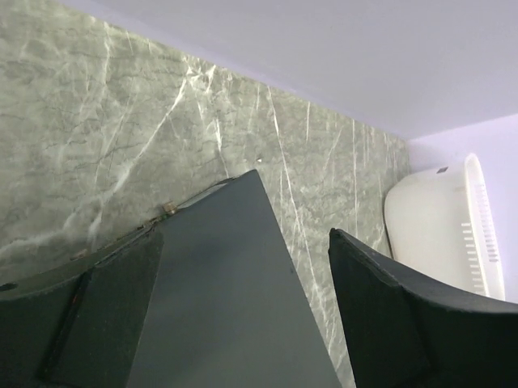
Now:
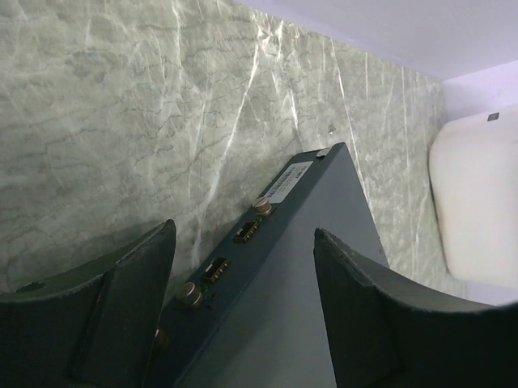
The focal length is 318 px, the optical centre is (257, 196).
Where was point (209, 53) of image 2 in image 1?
[134, 79]
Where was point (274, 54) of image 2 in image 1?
[203, 89]
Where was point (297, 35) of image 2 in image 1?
[229, 78]
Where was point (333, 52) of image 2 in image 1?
[269, 96]
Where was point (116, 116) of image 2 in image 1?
[36, 110]
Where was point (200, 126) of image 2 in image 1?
[116, 131]
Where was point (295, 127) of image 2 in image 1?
[218, 149]
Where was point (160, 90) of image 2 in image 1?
[81, 99]
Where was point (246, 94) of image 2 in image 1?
[168, 114]
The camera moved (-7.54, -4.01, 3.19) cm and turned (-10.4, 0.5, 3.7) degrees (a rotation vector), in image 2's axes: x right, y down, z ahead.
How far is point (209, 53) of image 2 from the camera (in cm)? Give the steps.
Match in image 1: (134, 79)
Lens distortion: small
Corrected for the turn = (134, 79) rotated by (10.4, -0.5, -3.7) degrees = (110, 17)
Disparity in x = 110 - 209 = -99 px
Pixels from centre = 110 - 257 = -147 px
Depth = (focal length × move right - pixels from centre × move ahead) / disparity = (318 × (-7.54) - (-147) × 3.19) / (-99) = (-2397.72 - (-468.93)) / (-99) = -1928.79 / (-99) = 19.5 cm
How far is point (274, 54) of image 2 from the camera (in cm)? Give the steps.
Match in image 1: (203, 89)
Lens distortion: small
Corrected for the turn = (203, 89) rotated by (10.4, -0.5, -3.7) degrees = (186, 24)
Disparity in x = 186 - 274 = -88 px
Pixels from centre = 186 - 257 = -71 px
Depth = (focal length × move right - pixels from centre × move ahead) / disparity = (318 × (-7.54) - (-71) × 3.19) / (-88) = (-2397.72 - (-226.49)) / (-88) = -2171.23 / (-88) = 24.7 cm
